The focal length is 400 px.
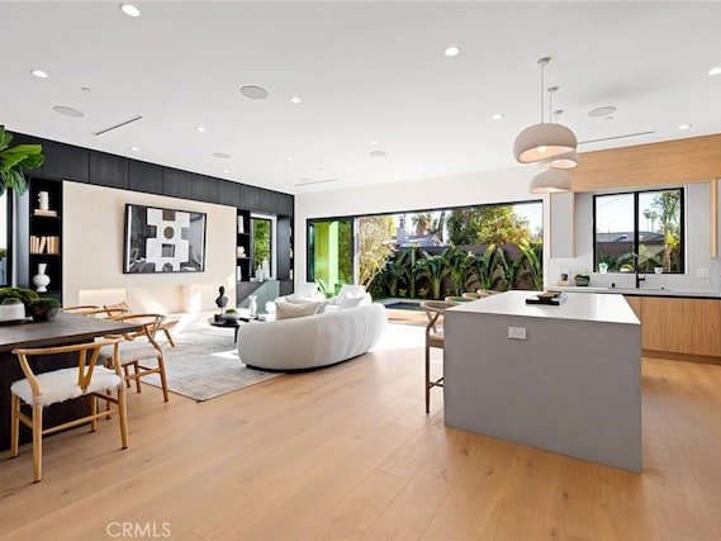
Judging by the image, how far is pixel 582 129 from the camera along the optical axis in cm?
498

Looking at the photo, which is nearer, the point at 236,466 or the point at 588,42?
the point at 236,466

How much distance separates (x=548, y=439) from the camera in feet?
8.75

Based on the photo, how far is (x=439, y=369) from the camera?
15.4 feet

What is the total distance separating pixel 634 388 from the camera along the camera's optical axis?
243 centimetres

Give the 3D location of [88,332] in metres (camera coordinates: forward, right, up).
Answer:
(2.65, -1.85, -0.42)

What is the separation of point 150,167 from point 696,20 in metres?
6.73

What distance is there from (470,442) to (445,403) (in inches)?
13.4

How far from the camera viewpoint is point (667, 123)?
15.6ft

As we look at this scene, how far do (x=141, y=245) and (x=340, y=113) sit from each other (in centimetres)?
407

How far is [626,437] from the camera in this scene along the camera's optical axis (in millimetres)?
2451

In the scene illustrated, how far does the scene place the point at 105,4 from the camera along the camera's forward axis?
2485 mm

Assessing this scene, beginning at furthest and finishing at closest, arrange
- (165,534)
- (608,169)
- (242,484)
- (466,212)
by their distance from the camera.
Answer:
(466,212) > (608,169) > (242,484) > (165,534)

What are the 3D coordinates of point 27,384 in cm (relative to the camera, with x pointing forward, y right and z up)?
(242, -207, -71)

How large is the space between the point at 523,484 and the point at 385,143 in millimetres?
4366

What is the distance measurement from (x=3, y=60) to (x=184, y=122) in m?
1.68

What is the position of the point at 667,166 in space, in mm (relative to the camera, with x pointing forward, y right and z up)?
(5434, 4003, 1360)

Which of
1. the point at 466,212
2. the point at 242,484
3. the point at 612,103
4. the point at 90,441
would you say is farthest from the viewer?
the point at 466,212

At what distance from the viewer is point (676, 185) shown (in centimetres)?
559

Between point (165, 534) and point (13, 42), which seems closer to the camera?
point (165, 534)

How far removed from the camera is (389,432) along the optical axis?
2944mm

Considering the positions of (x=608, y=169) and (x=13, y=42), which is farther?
(x=608, y=169)

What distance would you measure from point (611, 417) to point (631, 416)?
10 cm
